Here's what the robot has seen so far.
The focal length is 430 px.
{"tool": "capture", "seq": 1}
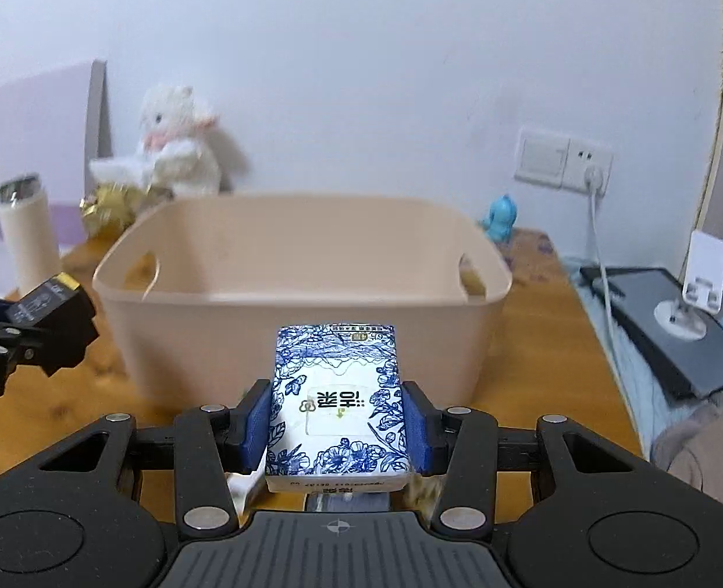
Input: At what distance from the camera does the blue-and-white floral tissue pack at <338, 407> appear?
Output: Depth: 127 mm.
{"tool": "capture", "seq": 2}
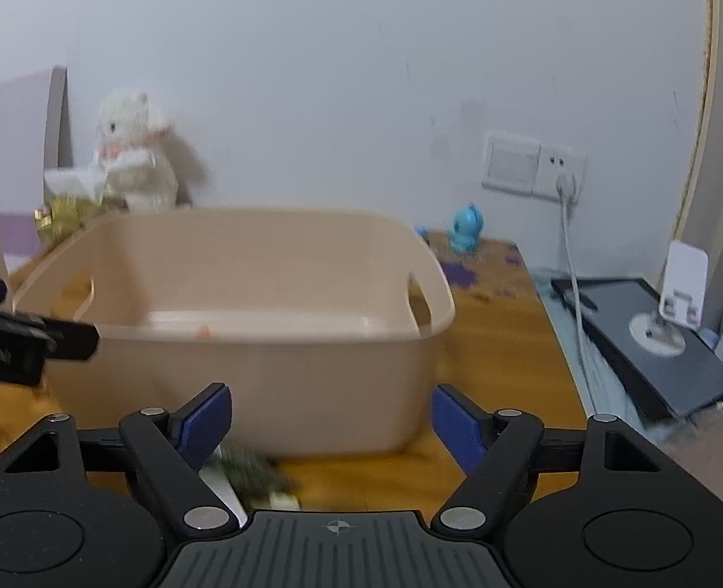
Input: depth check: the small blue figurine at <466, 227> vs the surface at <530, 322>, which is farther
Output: The small blue figurine at <466, 227> is farther.
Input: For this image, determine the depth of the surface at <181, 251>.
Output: Looks like 399 mm.
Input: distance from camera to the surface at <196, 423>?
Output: About 101 mm.
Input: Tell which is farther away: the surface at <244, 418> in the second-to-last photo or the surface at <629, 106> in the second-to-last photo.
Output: The surface at <629, 106> in the second-to-last photo, it's more distant.
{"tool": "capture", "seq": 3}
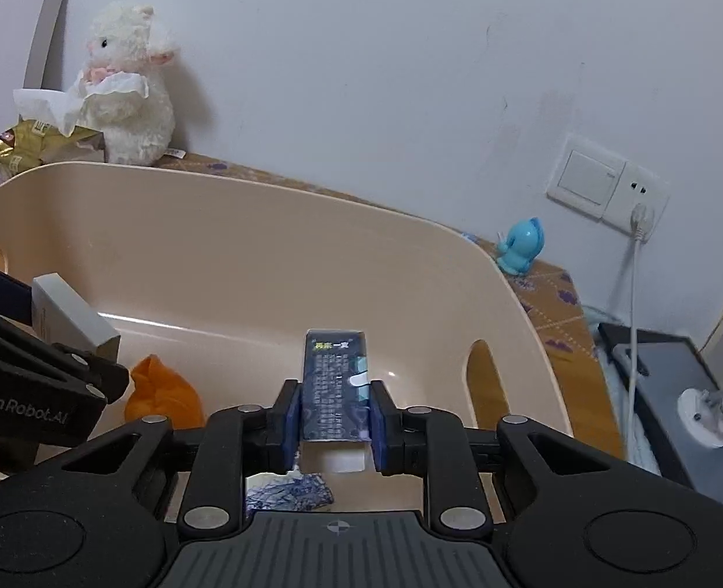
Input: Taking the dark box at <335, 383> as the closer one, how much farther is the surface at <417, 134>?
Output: Depth difference is 381 mm.
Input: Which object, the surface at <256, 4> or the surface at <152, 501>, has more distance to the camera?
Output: The more distant is the surface at <256, 4>.
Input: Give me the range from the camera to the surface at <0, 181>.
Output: Close to 404 mm.
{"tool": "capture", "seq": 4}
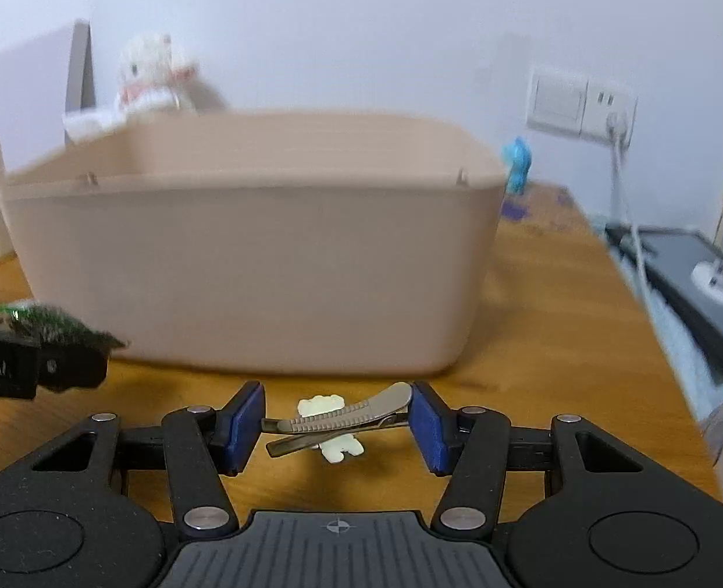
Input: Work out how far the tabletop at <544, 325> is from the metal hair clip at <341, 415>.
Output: About 206 mm apart.
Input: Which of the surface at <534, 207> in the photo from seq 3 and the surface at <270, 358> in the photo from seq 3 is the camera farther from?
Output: The surface at <534, 207> in the photo from seq 3 sits farther back.
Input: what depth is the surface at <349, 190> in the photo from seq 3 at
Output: Roughly 571 mm.
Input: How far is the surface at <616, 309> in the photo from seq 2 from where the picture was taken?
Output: Looks like 589 mm.
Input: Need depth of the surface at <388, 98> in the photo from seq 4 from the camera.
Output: 601 mm, roughly.
